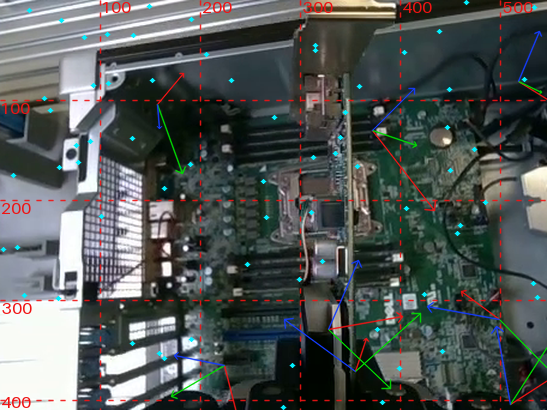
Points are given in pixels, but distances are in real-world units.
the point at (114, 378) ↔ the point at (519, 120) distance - 0.404m
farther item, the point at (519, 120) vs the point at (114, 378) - the point at (519, 120)
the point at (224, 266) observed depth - 0.455m
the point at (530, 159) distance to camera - 0.419m
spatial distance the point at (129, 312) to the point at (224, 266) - 0.103m
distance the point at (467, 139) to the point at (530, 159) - 0.060m
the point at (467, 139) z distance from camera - 0.423m
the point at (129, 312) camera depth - 0.379m
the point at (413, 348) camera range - 0.406m
